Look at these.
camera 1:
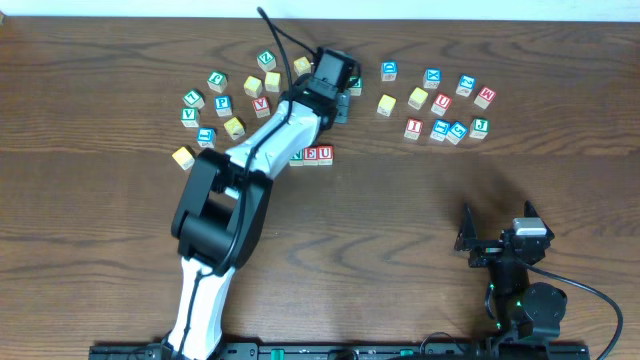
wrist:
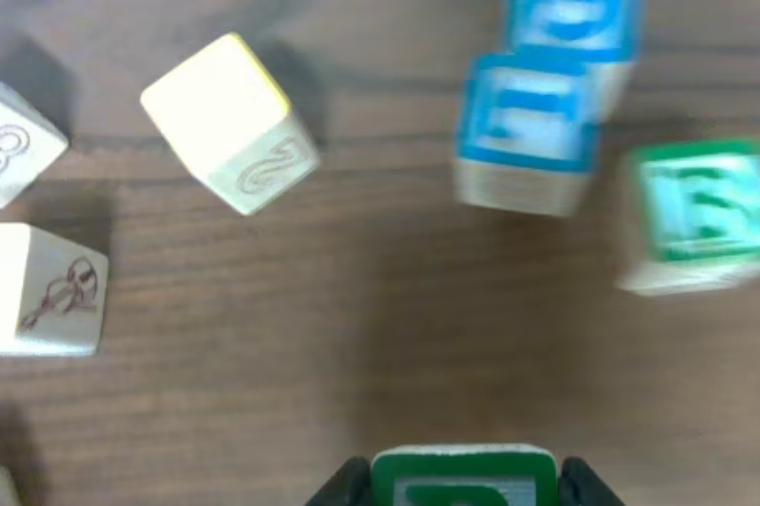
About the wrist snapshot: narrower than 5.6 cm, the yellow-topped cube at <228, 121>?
Yes.
